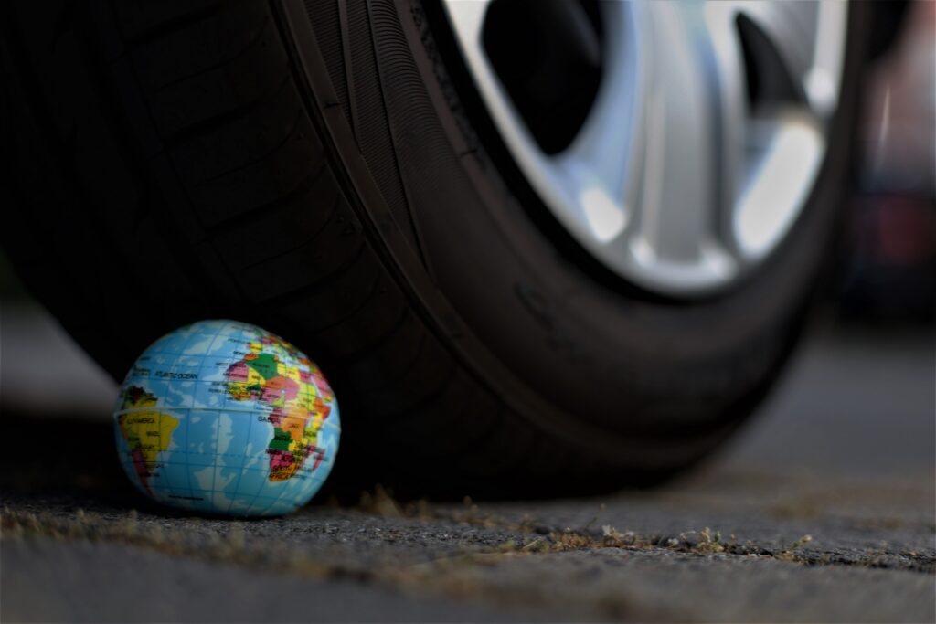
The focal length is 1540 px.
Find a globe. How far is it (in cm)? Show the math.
Position in the image: (227, 421)
Opposite edges: (118, 402), (337, 441)
Size in pixels = sqrt((337 - 118)**2 + (441 - 402)**2) = 222 px
True size ~ 6.9 cm
Depth = focal length * true size / size in pixels = 1540 * 6.9 / 222 = 47.9 cm
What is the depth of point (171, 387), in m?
0.474
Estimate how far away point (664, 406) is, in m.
0.607
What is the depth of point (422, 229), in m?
0.504
